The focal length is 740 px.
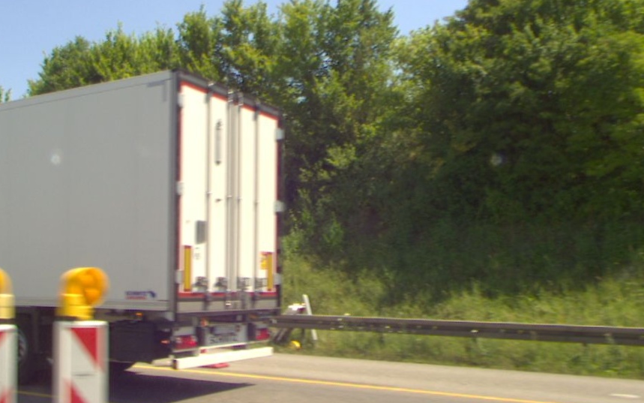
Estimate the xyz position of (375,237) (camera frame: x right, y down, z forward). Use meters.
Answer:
(1.64, 1.09, 23.53)

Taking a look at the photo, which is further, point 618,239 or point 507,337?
point 618,239

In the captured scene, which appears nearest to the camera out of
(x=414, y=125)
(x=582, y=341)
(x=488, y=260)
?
(x=582, y=341)

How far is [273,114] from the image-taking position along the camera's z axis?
1007cm

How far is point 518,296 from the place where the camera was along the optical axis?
18.3 metres

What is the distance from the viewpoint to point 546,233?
20.5 metres

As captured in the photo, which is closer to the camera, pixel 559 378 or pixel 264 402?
pixel 264 402

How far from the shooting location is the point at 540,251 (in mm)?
19658

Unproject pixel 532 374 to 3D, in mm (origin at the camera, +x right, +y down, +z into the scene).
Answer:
(3548, 2857, 12948)

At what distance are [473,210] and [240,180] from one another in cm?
1396

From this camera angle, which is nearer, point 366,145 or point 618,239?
point 618,239

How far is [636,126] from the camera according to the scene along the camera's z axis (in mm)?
18999

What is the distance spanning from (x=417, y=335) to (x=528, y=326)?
2.20 metres

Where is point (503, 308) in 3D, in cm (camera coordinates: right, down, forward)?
(417, 243, 1778)

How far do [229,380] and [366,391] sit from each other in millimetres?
2256

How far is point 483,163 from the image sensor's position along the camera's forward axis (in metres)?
22.1

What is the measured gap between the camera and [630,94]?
19402mm

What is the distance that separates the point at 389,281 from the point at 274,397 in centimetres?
1121

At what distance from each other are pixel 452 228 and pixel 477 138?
2.54m

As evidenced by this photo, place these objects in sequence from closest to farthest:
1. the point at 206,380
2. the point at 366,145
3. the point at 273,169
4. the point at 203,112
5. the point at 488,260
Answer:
1. the point at 203,112
2. the point at 273,169
3. the point at 206,380
4. the point at 488,260
5. the point at 366,145

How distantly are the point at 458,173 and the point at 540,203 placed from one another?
2386 millimetres

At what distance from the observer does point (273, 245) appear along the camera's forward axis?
994 cm

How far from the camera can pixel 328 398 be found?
968 cm
